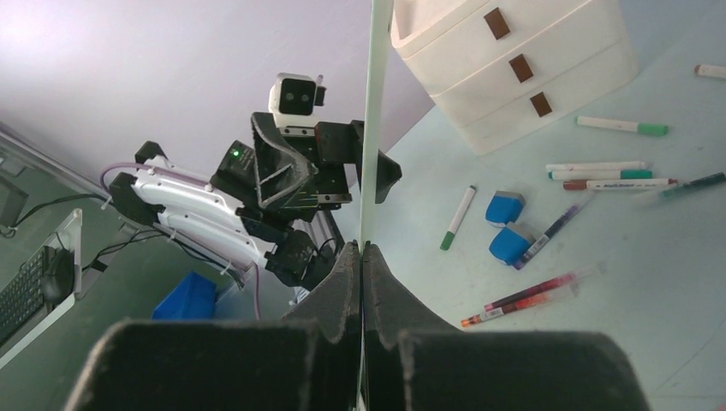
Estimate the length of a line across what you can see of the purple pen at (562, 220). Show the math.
True span: about 14.0 cm
Edges: (515, 268), (591, 192)
Span in the image = sqrt((591 - 515)^2 + (268 - 192)^2) = 107 px
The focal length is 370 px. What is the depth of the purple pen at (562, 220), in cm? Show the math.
Distance = focal length * true span / span in the image = 370 * 14.0 / 107 = 48.4 cm
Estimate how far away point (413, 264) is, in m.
0.619
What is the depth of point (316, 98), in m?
0.429
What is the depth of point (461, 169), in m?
0.679
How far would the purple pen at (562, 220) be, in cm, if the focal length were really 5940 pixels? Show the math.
Distance = focal length * true span / span in the image = 5940 * 14.0 / 107 = 777.2 cm
